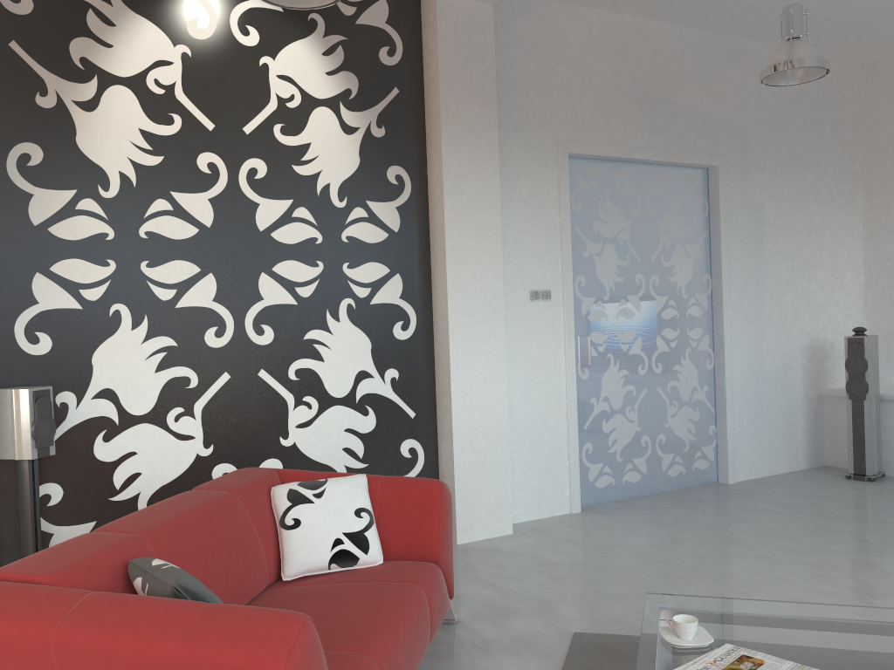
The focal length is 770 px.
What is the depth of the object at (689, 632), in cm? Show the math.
Edge pixels: (659, 626), (714, 640)
Actual size ≈ 18.0 cm
Size in pixels = √((714 - 659)² + (640 - 626)²) = 57 px
Depth = focal length · actual size / size in pixels = 770 · 18.0 / 57 = 243.2 cm
